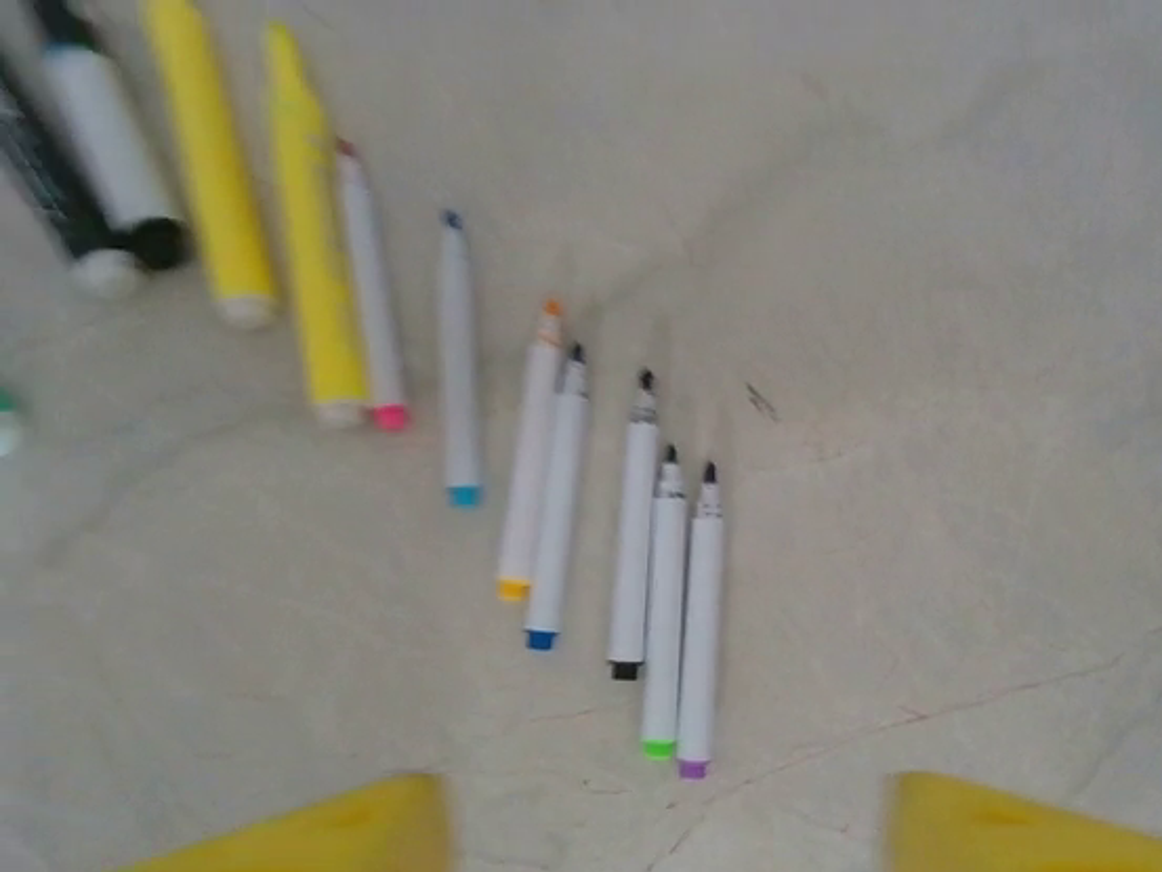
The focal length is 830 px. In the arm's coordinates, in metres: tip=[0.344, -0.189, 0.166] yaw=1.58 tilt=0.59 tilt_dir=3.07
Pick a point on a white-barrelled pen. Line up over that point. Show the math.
White-barrelled pen: pixel (669, 499)
Where the gripper would land: (637, 697)
Offset right in the image ~ 0.010 m
Offset up in the image ~ 0.057 m
Image right, in the arm's axes = (cos(yaw), sin(yaw)) = (cos(1.58), sin(1.58)) = (-0.009, 1.000)
Image up, in the arm's axes = (-sin(yaw), cos(yaw)) = (-1.000, -0.009)
Move = offset right * image right + offset up * image up = 0.010 * (-0.009, 1.000) + 0.057 * (-1.000, -0.009) = (-0.057, 0.009) m
New position = tip + move = (0.344, -0.189) + (-0.057, 0.009) = (0.287, -0.180) m
Length of the move = sqrt((-0.057)**2 + 0.009**2) = 0.058 m
Lined up before moving (within 0.02 m)? 0.058 >= 0.02, so no
